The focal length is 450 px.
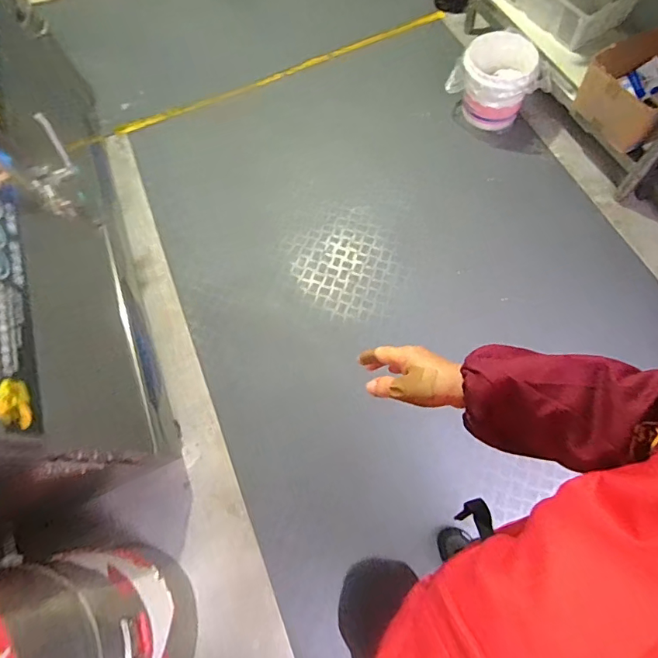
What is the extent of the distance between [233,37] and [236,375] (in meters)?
1.700

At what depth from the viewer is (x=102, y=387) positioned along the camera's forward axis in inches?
48.21

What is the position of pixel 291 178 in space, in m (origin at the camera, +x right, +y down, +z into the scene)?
(-0.142, -0.592, 1.695)

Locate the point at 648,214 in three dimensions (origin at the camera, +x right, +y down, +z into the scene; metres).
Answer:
(1.176, -0.421, 1.477)

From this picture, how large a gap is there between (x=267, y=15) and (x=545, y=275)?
197.7 cm

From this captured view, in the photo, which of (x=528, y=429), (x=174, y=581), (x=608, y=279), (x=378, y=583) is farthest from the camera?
(x=608, y=279)

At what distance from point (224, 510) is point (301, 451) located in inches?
9.90

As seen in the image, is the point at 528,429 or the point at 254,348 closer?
the point at 528,429

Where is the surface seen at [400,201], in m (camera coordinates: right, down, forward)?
(0.264, -0.471, 1.562)

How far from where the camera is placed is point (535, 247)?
150.5cm

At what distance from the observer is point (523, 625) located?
0.782ft

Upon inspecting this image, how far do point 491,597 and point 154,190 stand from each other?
1.758 metres

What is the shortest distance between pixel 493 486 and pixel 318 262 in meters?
0.879

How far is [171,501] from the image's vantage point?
4.417 feet

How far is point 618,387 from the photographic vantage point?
36.7cm

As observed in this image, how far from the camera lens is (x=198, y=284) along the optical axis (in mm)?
1564

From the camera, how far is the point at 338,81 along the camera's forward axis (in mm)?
1827

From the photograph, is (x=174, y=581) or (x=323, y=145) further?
(x=323, y=145)

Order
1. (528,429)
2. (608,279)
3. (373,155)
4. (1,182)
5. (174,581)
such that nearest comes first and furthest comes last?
1. (528,429)
2. (1,182)
3. (174,581)
4. (608,279)
5. (373,155)

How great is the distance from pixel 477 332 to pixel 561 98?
3.072ft

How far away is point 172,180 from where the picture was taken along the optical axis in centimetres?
169.4

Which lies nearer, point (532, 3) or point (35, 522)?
point (35, 522)

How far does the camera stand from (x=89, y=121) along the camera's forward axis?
1.616m
